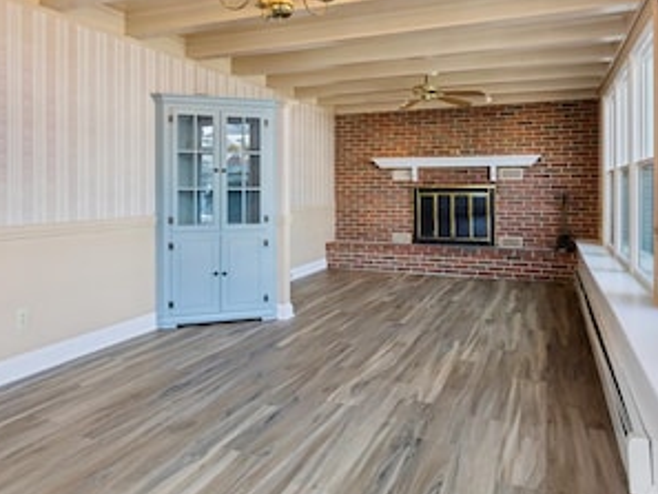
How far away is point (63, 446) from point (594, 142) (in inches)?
272

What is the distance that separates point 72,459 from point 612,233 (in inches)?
213

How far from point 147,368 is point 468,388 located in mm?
2023

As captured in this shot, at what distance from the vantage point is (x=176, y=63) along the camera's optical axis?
15.0ft

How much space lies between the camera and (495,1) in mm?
3681

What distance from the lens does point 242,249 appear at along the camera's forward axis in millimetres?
4876

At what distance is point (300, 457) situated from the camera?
255cm

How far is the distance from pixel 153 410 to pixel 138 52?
275 centimetres

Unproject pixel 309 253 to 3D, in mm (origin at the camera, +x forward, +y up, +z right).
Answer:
(7792, -45, -322)

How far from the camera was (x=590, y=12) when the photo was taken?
3.56m

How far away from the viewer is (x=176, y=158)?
451 centimetres

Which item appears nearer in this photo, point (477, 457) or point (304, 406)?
point (477, 457)

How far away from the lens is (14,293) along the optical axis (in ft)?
11.0

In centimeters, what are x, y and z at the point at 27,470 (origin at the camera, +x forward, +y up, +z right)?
(236, -93, -129)

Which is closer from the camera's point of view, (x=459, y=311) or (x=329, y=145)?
(x=459, y=311)

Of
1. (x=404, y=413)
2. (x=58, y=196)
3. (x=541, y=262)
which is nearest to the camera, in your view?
(x=404, y=413)

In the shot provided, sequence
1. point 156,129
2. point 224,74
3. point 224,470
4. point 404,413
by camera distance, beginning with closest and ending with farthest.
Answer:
point 224,470 → point 404,413 → point 156,129 → point 224,74

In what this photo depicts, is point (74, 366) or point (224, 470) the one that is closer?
point (224, 470)

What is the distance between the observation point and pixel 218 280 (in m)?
4.81

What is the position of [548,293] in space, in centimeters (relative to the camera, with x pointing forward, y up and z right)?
(649, -47, 242)

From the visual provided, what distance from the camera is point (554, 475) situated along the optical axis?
8.08 feet

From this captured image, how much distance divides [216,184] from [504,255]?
167 inches

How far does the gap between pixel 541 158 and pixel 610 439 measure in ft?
17.1
